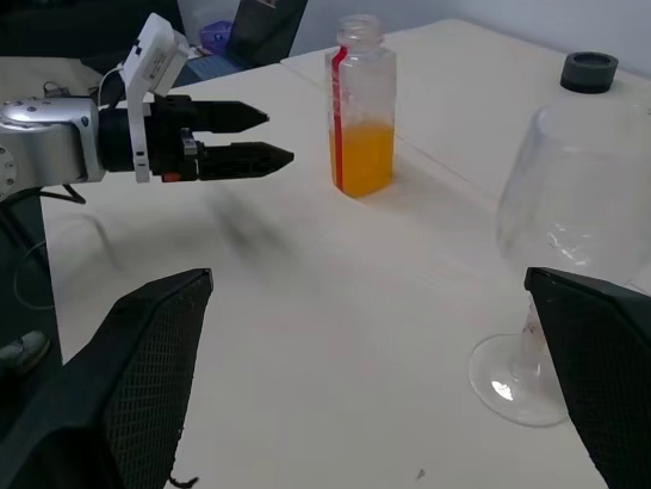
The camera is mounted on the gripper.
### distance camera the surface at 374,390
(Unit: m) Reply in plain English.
The scene depth at the surface at 374,390 is 0.28 meters.

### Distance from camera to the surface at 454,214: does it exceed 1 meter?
No.

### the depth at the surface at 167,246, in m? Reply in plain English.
In this image, the depth of the surface at 167,246 is roughly 0.39 meters.

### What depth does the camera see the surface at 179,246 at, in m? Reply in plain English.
The camera is separated from the surface at 179,246 by 0.39 meters.

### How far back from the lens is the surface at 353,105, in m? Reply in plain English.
The camera is separated from the surface at 353,105 by 0.38 meters.

